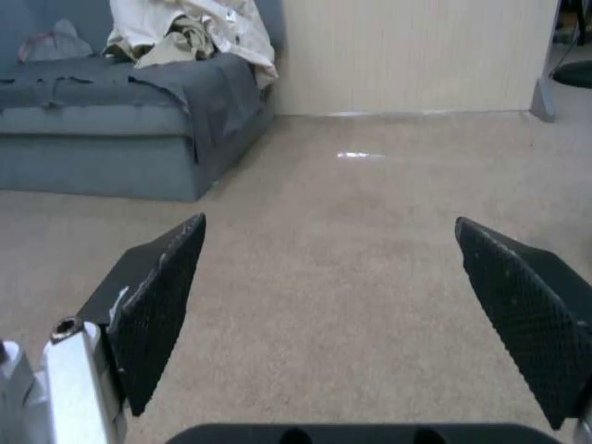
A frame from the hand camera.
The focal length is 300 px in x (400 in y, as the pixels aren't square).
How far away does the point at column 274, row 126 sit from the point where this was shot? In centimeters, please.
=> 141 centimeters
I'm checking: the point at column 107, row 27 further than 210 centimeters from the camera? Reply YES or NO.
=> NO
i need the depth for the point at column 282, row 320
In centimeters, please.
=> 53 centimeters
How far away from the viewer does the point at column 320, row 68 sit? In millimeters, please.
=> 1417 millimeters
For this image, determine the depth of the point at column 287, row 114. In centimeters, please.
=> 152 centimeters
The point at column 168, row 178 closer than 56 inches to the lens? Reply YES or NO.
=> YES
